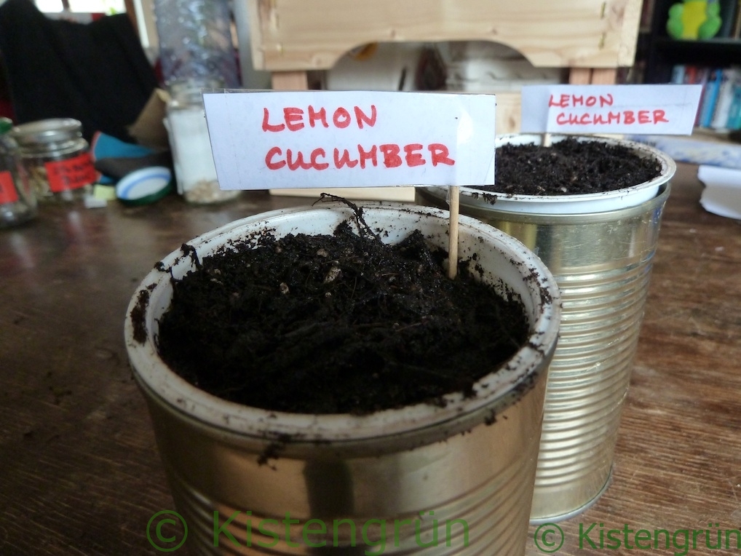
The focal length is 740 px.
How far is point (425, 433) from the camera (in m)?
0.17
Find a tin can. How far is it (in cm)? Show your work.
Position in the image: (590, 316)
Endpoints: (579, 511), (584, 137)
Apparent span = √((584 − 579)² + (511 − 137)²) = 374 px
True span ≈ 12.8 cm
Distance from the camera = focal length × true span ÷ apparent span = 740 × 12.8 ÷ 374 = 25.3 cm
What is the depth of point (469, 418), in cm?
17.5
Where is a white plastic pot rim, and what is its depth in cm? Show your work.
Position in the image: (343, 423)
Endpoints: (127, 348), (557, 316)
Apparent span = √((557 − 127)² + (348 − 316)²) = 431 px
True span ≈ 10.6 cm
Distance from the camera = focal length × true span ÷ apparent span = 740 × 10.6 ÷ 431 = 18.2 cm
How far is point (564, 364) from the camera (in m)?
0.26
